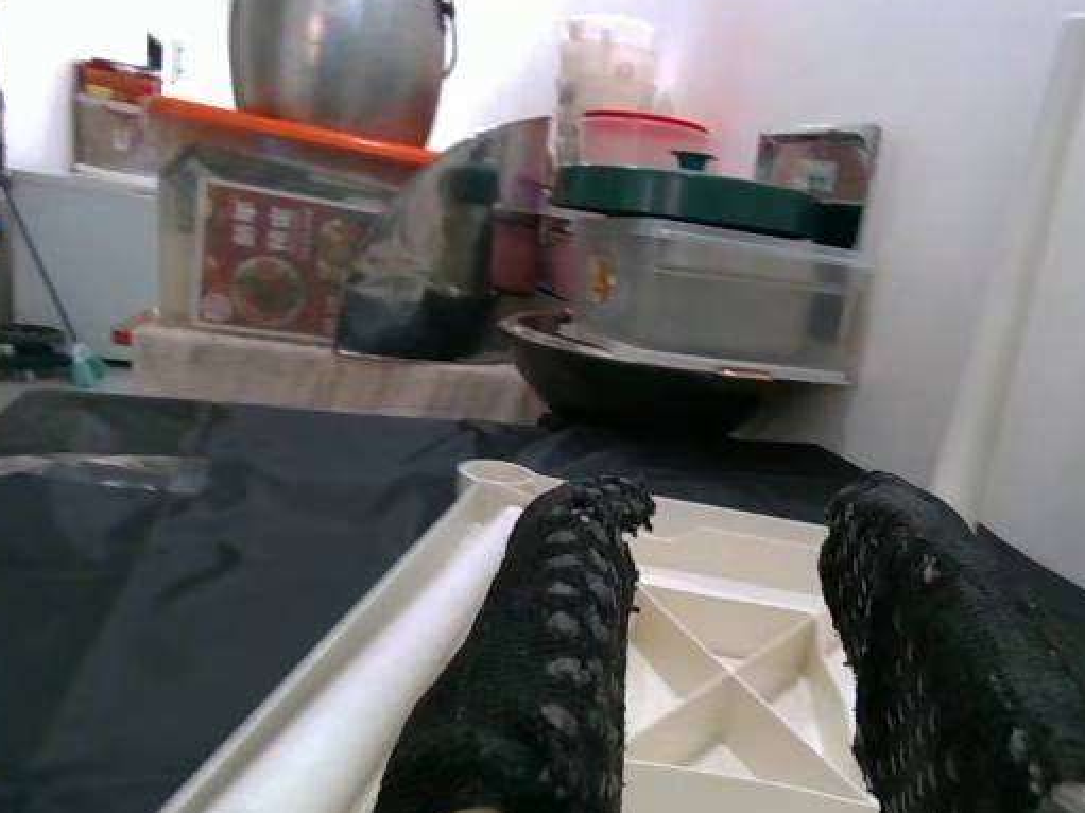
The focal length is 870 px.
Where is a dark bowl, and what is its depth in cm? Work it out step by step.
Position in the image: (584, 383)
Opposite edges: (514, 349), (743, 421)
Size in the image = √((743 - 514)² + (421 - 349)²) = 240 px
Physical size ≈ 25.2 cm
Depth = focal length · physical size / size in the image = 870 · 25.2 / 240 = 91.3 cm
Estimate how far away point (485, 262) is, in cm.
114.5
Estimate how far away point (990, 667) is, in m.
0.064
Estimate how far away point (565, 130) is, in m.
1.232
